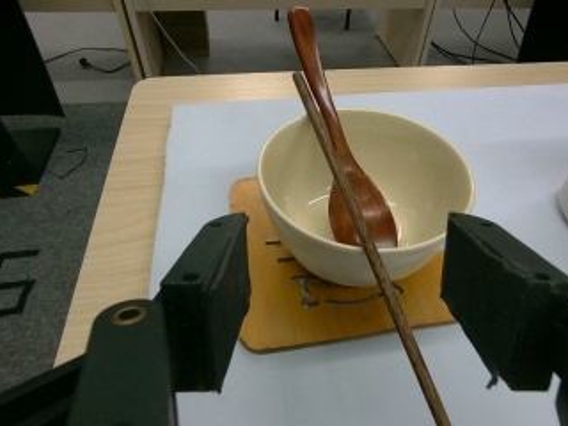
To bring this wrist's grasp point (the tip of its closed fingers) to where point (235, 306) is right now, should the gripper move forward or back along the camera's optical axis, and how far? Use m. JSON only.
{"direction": "back", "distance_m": 0.024}

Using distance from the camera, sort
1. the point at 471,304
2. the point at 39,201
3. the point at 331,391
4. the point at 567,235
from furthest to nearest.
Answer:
1. the point at 39,201
2. the point at 567,235
3. the point at 331,391
4. the point at 471,304

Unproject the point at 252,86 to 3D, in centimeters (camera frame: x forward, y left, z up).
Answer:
(45.2, 3.5, 14.8)

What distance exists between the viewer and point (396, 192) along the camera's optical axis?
0.264 metres

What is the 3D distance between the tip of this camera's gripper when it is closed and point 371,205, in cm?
12.3

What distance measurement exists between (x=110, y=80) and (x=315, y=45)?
1756mm

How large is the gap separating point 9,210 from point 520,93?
1.347 meters

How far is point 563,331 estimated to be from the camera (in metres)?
0.065

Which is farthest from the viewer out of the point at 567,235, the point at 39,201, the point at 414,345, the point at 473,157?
the point at 39,201

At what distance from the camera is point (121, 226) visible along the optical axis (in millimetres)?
304

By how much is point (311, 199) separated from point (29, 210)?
1217mm

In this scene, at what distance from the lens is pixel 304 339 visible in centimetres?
21.3

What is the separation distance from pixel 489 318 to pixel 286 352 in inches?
5.95

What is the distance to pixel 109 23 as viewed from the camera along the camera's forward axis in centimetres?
219.3

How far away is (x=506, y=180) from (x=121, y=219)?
315 mm

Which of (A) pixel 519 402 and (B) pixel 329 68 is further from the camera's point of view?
(B) pixel 329 68

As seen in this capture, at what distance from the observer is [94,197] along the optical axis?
1.239 metres

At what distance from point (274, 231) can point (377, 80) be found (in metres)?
0.288

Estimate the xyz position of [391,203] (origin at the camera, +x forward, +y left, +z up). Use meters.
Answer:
(0.265, -0.076, 0.007)

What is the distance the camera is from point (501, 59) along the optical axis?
1941mm

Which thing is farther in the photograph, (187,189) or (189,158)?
(189,158)

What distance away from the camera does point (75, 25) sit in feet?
7.068

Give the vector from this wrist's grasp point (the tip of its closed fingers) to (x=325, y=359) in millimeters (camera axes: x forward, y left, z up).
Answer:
(97, -4, -72)

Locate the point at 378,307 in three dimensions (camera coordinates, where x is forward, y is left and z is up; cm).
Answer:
(22.6, -5.7, -5.7)

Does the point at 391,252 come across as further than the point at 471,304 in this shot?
Yes

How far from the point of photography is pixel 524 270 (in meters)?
0.069

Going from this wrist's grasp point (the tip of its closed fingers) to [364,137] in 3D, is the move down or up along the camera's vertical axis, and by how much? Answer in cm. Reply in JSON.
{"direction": "up", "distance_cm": 5.9}
